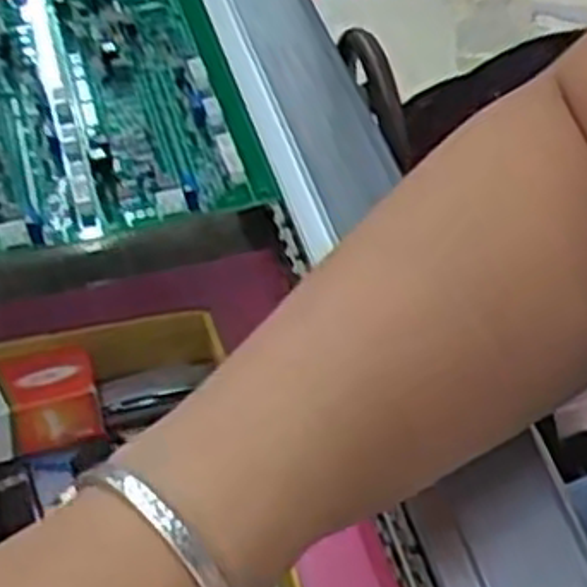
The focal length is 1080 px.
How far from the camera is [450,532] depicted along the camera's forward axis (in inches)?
12.38

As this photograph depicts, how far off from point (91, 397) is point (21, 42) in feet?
0.589

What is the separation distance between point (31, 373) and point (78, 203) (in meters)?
0.077

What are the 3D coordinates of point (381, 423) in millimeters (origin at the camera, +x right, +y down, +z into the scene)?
(22, 32, 262)

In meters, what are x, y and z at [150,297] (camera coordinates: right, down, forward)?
(-0.067, 0.002, 0.517)

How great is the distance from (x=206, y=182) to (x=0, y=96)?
111mm

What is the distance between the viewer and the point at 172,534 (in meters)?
0.216

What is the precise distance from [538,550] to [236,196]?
198 millimetres

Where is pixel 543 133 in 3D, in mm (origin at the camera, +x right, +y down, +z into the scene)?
(72, -46, 313)

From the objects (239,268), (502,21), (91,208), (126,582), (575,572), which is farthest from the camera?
(502,21)

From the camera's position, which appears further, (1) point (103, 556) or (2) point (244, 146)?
(2) point (244, 146)

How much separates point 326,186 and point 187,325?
86 millimetres

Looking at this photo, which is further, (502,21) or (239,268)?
(502,21)

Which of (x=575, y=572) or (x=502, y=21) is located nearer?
(x=575, y=572)

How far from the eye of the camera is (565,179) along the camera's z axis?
0.984 ft

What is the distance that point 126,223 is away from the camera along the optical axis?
43.8 centimetres

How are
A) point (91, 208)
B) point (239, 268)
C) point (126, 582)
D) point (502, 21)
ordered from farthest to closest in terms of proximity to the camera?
point (502, 21) → point (239, 268) → point (91, 208) → point (126, 582)

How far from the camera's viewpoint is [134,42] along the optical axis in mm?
512

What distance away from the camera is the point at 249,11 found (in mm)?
527

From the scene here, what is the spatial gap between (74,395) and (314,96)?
162 millimetres

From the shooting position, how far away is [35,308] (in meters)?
0.519

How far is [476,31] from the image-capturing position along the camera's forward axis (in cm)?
83.5

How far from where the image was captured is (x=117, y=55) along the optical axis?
499mm
